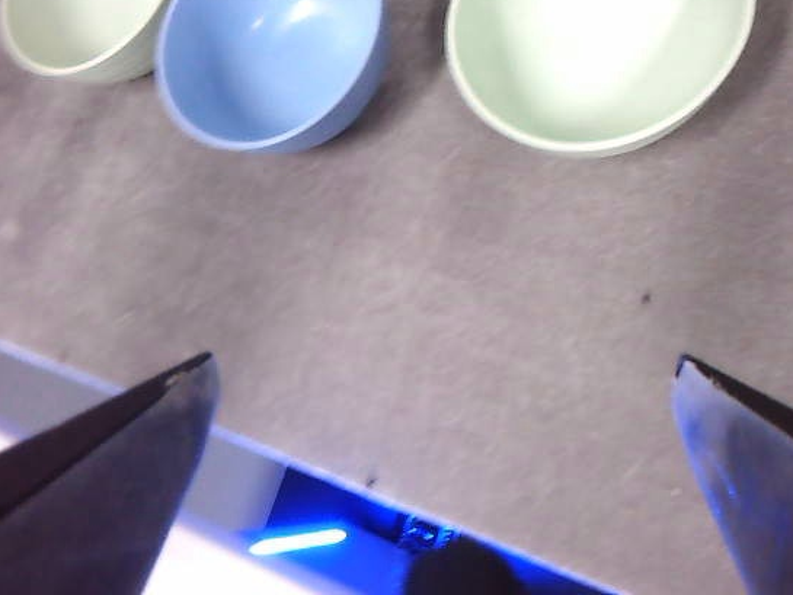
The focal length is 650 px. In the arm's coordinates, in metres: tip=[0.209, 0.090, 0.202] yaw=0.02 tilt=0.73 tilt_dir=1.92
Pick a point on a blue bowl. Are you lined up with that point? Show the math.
Blue bowl: pixel (272, 31)
Going straight down, the gripper lands at: (559, 420)
Offset right in the picture ≈ -0.166 m
Offset up in the picture ≈ 0.233 m
Picture right, in the arm's axes = (cos(yaw), sin(yaw)) = (cos(0.02), sin(0.02)) = (1.000, 0.020)
Picture up, in the arm's axes = (-sin(yaw), cos(yaw)) = (-0.020, 1.000)
Move = offset right × picture right + offset up × picture up = -0.166 × (1.000, 0.020) + 0.233 × (-0.020, 1.000) = (-0.171, 0.230) m
Goal = tip + move = (0.209, 0.090) + (-0.171, 0.230) = (0.038, 0.320) m
Distance to move = √((-0.171)² + 0.230²) = 0.287 m
Lined up (within 0.02 m)? 0.287 ≥ 0.02, so no
